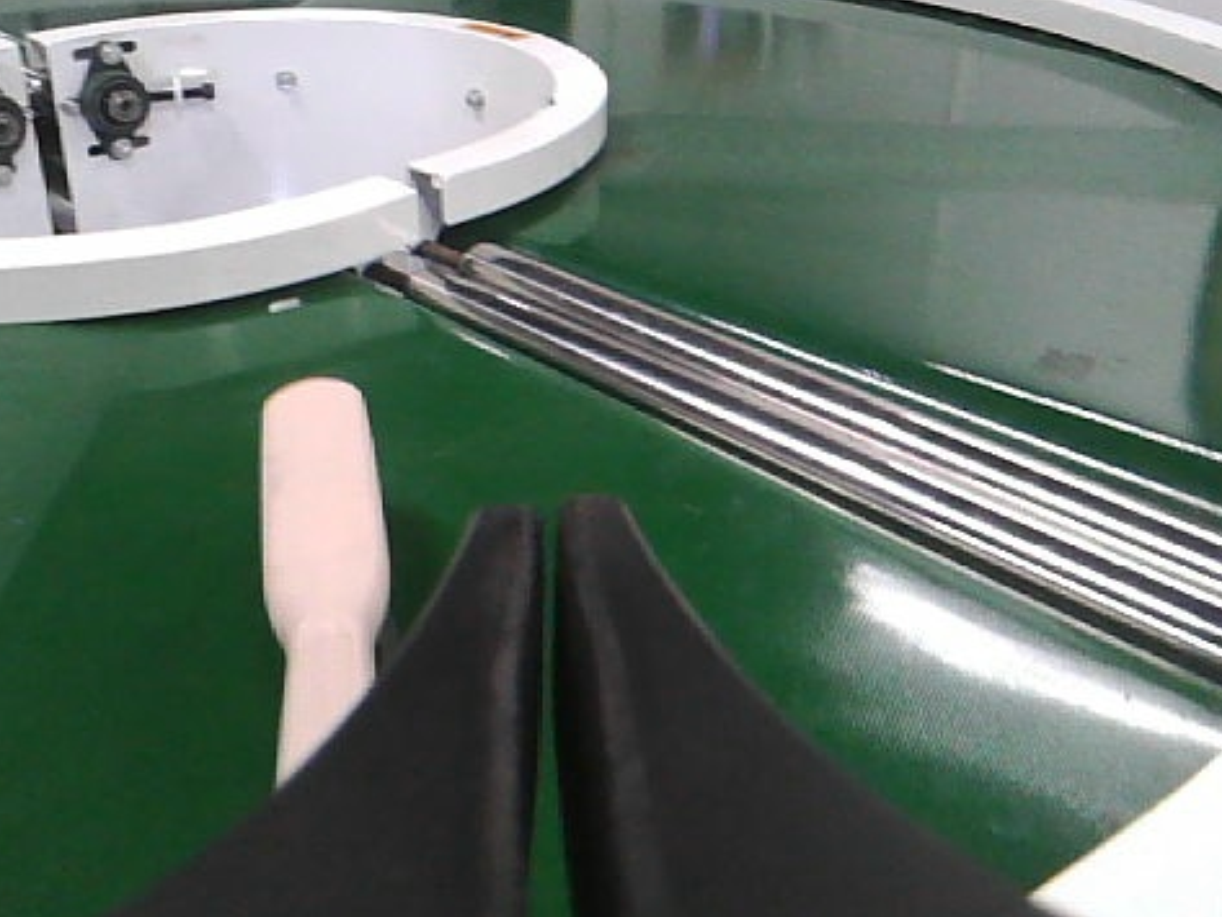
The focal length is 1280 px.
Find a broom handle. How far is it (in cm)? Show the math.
Pixel: (326, 548)
Opposite edges: (265, 582), (388, 578)
Apparent size = sqrt((388 - 265)**2 + (582 - 578)**2) = 123 px
True size ~ 3.8 cm
Depth = focal length * true size / apparent size = 1280 * 3.8 / 123 = 39.5 cm
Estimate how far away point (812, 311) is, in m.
0.679
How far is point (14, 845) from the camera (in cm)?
36.0
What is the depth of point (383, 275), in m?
0.729
